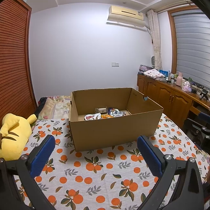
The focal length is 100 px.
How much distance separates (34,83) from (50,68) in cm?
53.5

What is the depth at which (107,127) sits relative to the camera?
0.262m

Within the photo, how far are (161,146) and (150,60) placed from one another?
8.160 feet

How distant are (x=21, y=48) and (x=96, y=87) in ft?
5.660

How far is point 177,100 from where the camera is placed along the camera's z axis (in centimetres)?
120.7

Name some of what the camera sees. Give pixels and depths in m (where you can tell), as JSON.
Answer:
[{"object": "wardrobe", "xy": [0, 72]}, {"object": "orange-print bedspread", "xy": [97, 174], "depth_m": 0.218}]

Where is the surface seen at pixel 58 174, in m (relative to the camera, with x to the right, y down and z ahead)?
(-0.120, 0.191, 0.198)

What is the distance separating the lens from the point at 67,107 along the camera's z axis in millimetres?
1134

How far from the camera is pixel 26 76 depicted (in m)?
0.859

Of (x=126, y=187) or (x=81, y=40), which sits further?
(x=81, y=40)

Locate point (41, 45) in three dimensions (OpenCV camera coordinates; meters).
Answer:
(-1.272, -1.259, 1.476)

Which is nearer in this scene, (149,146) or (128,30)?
(149,146)

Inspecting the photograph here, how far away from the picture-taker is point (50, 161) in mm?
231

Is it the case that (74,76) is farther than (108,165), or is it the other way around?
(74,76)

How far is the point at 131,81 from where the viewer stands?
2351 mm

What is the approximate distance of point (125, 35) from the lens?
5.971 ft

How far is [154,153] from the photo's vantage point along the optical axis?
0.245ft

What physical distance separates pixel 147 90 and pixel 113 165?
80.43 inches
